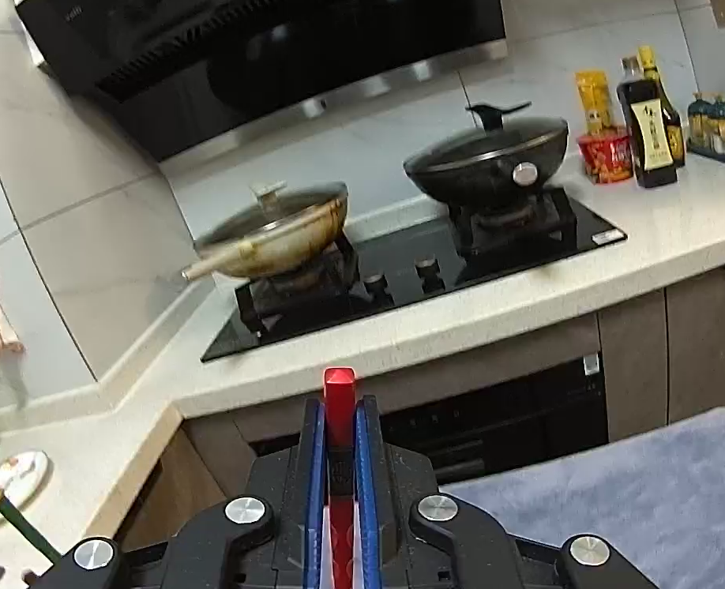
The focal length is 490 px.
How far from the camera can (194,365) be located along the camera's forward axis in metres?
0.844

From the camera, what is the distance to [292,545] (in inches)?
2.86

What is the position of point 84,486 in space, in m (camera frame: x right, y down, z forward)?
(-0.386, 0.270, 0.566)

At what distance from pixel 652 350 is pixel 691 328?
0.253 ft

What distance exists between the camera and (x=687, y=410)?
0.713 meters

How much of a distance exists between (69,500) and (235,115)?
86.9cm

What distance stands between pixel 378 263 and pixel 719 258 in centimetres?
63.9

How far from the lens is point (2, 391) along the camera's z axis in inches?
31.52

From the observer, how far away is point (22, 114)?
0.700m

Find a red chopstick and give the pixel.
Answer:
[339, 474]

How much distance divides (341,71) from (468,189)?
0.430 m

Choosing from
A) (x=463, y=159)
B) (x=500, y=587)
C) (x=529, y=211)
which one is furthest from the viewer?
(x=529, y=211)

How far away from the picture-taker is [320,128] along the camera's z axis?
1.136 meters

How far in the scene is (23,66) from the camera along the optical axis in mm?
709

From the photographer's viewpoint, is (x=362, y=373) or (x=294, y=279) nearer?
(x=362, y=373)

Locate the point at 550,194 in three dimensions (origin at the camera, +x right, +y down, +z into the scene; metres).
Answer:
(0.344, -0.181, 0.835)

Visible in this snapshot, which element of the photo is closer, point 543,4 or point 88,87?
point 88,87

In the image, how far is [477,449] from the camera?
763 mm
